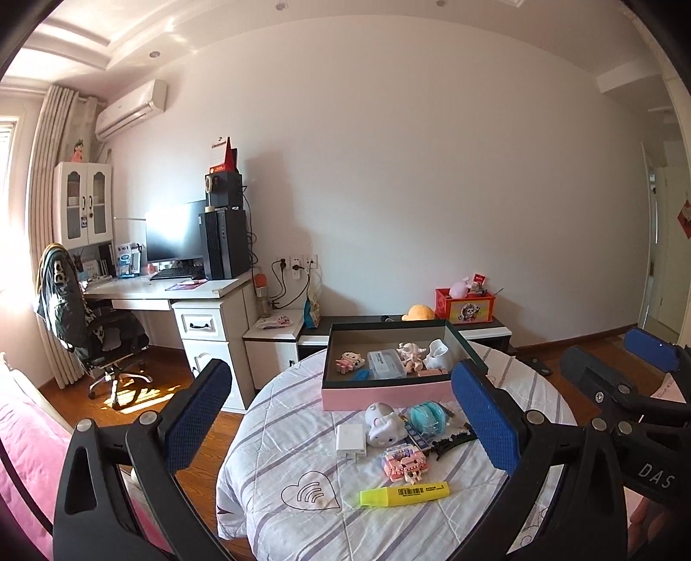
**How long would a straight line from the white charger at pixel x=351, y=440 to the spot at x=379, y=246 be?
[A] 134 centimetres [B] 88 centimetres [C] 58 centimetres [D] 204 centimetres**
A

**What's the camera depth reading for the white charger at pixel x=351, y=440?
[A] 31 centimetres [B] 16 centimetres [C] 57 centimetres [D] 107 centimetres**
A

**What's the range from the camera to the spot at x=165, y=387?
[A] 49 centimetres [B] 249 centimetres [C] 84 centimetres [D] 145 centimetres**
D

